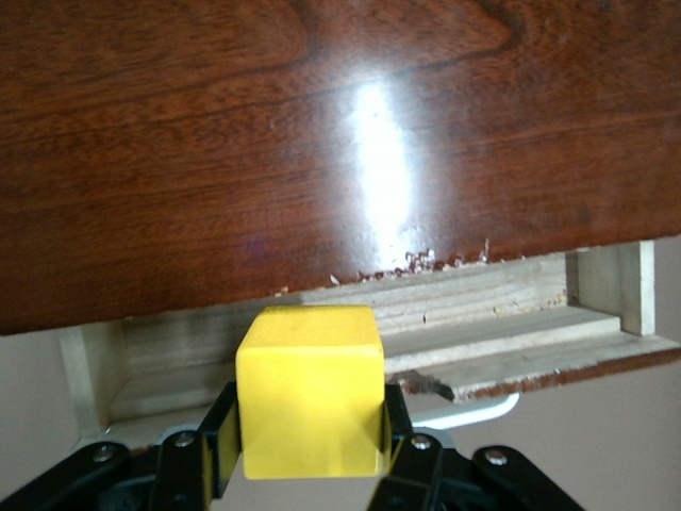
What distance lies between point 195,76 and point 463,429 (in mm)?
401

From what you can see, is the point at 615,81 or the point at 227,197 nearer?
the point at 227,197

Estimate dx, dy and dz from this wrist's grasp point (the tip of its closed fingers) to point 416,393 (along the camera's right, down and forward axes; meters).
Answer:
(0.050, 0.014, 0.058)

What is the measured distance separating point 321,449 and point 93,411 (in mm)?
123

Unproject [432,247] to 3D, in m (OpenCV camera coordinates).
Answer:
(0.039, -0.004, 0.179)

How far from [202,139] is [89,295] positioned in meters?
0.074

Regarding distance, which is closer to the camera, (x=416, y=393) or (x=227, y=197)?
(x=227, y=197)

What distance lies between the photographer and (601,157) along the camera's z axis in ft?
0.629

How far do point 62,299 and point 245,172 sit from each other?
3.34 inches

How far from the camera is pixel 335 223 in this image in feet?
0.561

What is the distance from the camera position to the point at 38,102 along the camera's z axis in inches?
5.92

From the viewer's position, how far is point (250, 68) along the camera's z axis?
0.530 ft

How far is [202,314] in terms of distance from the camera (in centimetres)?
24.5

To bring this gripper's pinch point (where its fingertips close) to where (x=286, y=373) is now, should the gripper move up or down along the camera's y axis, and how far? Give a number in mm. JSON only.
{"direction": "up", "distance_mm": 20}

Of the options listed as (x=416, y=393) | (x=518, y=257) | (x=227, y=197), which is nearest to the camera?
(x=227, y=197)

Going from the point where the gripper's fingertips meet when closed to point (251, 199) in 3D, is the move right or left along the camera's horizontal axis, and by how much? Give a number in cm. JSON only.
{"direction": "left", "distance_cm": 2.6}

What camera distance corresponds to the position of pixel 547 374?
0.711 ft

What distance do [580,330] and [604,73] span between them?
5.80 inches

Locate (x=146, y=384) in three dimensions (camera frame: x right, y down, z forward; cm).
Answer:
(-10.9, 7.1, 22.6)

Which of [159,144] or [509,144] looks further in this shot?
[509,144]

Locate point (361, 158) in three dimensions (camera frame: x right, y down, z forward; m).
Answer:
(0.007, -0.041, 0.171)

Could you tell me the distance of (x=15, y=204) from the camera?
151 mm

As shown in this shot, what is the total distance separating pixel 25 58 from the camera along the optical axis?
14.9cm

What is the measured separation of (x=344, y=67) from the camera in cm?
16.8

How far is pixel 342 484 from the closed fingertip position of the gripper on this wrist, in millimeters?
285

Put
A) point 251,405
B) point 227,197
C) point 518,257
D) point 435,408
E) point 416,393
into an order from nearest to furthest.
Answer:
point 251,405
point 227,197
point 518,257
point 416,393
point 435,408

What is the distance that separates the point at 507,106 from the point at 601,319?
0.158 metres
